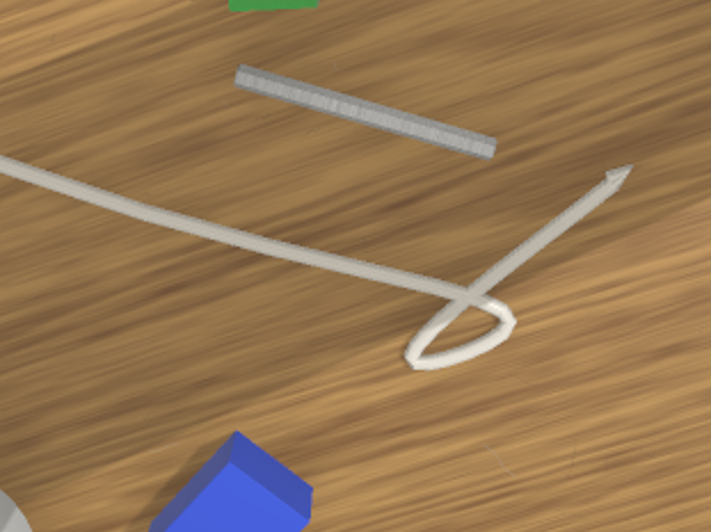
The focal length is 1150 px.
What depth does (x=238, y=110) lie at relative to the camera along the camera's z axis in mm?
348

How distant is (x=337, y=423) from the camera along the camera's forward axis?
0.382 meters

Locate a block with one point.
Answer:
(227, 524)

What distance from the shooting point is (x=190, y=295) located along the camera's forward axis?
0.368m

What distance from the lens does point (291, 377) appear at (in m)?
0.377
